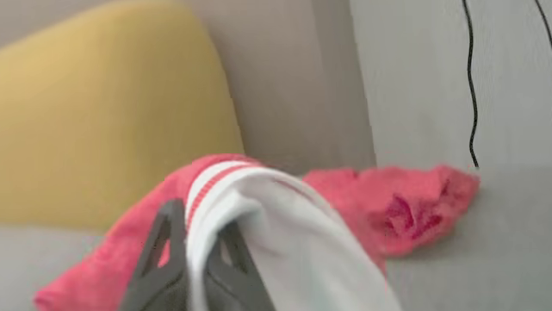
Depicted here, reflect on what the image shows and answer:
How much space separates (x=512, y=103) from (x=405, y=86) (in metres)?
0.22

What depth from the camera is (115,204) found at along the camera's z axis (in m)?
0.68

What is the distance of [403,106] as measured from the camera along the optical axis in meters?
1.06

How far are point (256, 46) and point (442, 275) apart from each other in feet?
1.97

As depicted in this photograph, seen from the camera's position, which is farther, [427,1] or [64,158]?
[427,1]

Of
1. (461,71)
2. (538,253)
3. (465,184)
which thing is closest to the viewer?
(538,253)

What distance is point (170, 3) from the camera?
797mm

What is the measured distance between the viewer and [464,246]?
387mm

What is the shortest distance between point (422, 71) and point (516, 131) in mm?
236

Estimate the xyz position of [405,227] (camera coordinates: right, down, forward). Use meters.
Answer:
(0.110, 0.063, 0.392)

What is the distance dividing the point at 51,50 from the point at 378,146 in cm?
79.4

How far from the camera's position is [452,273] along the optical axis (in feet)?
1.16

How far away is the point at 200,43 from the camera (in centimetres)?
78.5

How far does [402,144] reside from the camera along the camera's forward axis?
1.10 meters

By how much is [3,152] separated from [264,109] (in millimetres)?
542

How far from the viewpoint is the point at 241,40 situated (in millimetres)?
846

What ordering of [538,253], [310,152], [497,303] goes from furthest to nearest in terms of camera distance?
[310,152]
[538,253]
[497,303]

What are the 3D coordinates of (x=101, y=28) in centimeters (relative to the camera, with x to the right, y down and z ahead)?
(-28.0, -20.7, 65.3)

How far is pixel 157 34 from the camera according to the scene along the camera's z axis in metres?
0.70

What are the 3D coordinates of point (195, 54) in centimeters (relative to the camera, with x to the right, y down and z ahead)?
(-14.4, -18.2, 75.9)

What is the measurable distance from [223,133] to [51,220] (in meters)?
0.39

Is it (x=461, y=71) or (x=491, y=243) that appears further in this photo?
(x=461, y=71)

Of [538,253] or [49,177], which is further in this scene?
[49,177]
